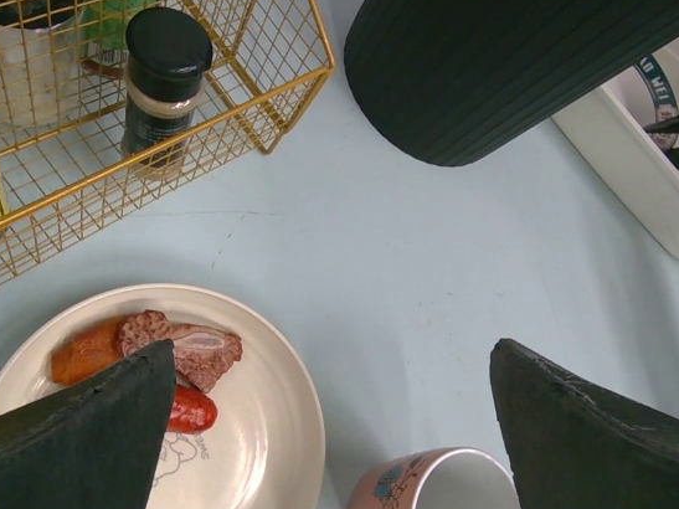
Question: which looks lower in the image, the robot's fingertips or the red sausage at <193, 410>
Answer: the red sausage at <193, 410>

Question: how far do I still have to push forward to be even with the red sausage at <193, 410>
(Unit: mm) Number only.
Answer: 67

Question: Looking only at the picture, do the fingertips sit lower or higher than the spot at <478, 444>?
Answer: higher

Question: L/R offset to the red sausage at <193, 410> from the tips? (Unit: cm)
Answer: left by 8.5

